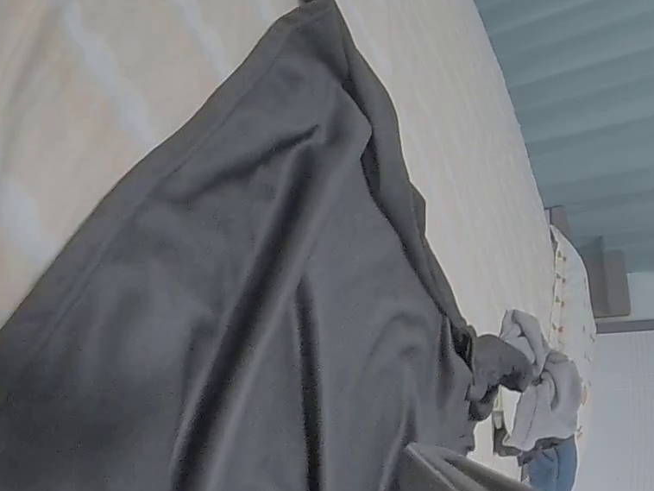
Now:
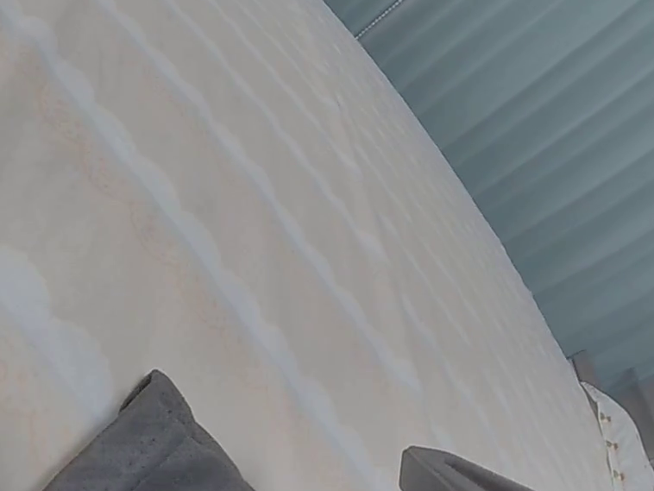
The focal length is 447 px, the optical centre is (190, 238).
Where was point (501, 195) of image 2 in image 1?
[516, 43]
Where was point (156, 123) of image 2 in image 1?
out of view
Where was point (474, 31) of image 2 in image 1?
out of view
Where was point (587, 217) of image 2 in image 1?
[589, 85]
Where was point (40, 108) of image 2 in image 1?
out of view
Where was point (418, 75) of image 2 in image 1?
out of view
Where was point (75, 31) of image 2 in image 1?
out of view
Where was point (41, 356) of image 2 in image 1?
out of view
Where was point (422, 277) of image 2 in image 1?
[409, 35]
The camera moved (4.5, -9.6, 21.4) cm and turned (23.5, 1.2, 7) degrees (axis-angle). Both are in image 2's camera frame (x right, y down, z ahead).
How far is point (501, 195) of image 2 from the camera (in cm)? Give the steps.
In image 1: (516, 43)
Lens distortion: too large to triangulate
Depth by eye ≈ 117.4 cm
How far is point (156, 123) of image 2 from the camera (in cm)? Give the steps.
In image 1: out of view, so can't triangulate
Depth by eye ≈ 20.0 cm
